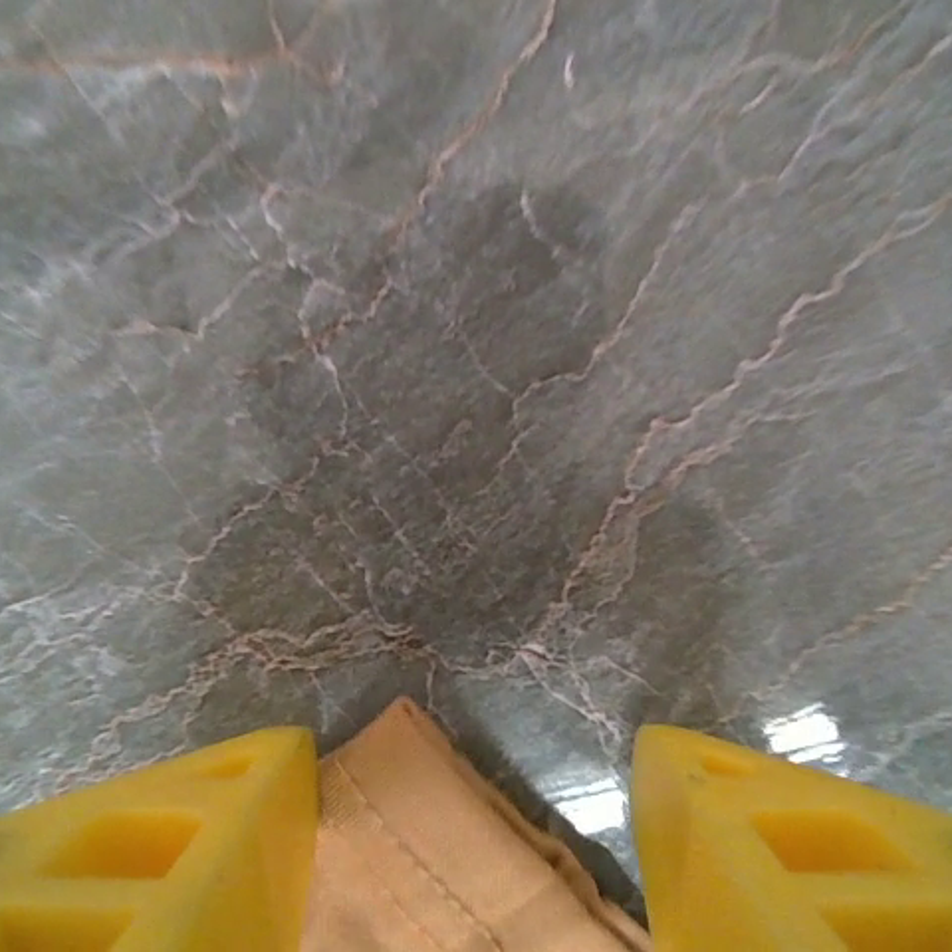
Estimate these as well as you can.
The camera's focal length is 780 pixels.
The orange cloth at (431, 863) lies roughly 0.018 m from the fingertips.
